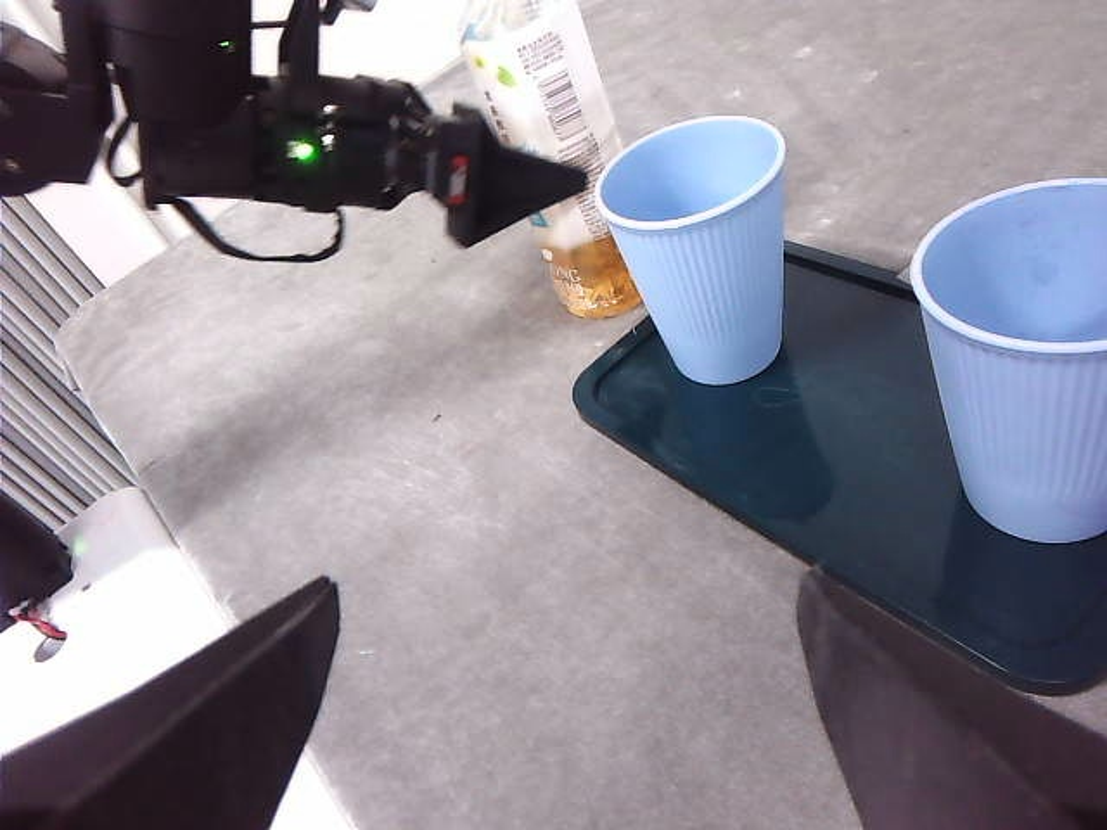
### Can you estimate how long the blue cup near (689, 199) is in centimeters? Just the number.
12.2

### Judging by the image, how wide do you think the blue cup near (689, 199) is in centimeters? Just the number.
7.1

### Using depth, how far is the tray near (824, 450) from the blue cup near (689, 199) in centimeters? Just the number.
13.6

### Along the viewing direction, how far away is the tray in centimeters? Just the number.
34.6

